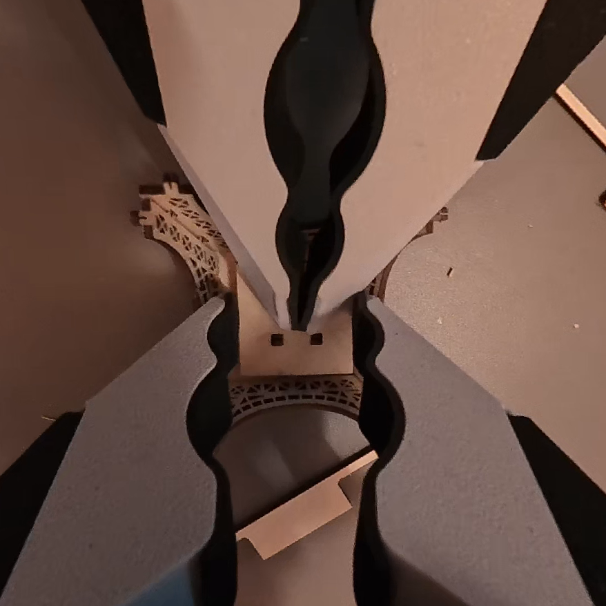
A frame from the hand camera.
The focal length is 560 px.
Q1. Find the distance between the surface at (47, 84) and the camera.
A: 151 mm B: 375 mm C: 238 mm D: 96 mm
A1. A

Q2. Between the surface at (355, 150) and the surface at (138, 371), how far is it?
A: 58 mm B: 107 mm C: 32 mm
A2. A

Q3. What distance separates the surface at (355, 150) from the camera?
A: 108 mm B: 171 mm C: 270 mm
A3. A

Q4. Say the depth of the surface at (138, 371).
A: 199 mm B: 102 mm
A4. B

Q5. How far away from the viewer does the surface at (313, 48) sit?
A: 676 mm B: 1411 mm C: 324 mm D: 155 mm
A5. D

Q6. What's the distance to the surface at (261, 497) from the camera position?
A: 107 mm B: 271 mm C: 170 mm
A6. C

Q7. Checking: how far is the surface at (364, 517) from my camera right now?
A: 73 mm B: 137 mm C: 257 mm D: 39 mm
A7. A

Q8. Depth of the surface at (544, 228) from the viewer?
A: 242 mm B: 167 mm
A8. B

